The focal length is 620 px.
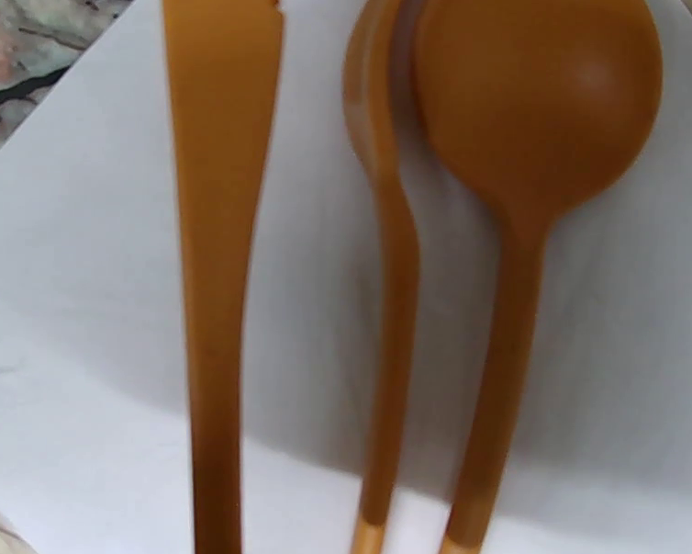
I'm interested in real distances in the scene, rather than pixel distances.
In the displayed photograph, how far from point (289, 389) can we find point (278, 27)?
7.1 cm

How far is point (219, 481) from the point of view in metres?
0.078

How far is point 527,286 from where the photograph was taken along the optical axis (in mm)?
99

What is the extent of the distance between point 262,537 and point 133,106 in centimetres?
9.4

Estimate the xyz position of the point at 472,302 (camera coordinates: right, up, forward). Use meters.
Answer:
(0.022, -0.005, 0.106)

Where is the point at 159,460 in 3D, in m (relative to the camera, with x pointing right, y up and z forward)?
(-0.039, -0.041, 0.126)

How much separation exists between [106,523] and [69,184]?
0.270 feet

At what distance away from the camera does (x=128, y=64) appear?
0.107 metres

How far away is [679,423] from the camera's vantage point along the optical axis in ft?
0.342

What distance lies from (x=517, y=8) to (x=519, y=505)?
9.0 centimetres

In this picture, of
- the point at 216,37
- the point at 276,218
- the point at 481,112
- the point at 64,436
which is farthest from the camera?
the point at 64,436

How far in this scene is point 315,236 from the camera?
0.356 feet

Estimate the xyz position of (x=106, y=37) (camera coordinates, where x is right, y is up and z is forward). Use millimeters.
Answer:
(-45, 47, 107)

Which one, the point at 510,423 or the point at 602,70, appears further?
the point at 510,423

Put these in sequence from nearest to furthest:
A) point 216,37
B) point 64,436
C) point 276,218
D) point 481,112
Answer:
point 216,37
point 481,112
point 276,218
point 64,436

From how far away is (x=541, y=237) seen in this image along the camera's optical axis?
97 mm

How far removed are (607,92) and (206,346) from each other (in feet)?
0.216

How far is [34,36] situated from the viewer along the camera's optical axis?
0.366ft

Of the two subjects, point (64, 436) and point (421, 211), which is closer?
point (421, 211)

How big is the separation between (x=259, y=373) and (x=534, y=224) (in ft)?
0.189

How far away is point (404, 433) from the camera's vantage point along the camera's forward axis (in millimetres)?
113

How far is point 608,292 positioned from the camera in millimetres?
102

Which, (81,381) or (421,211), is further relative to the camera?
(81,381)
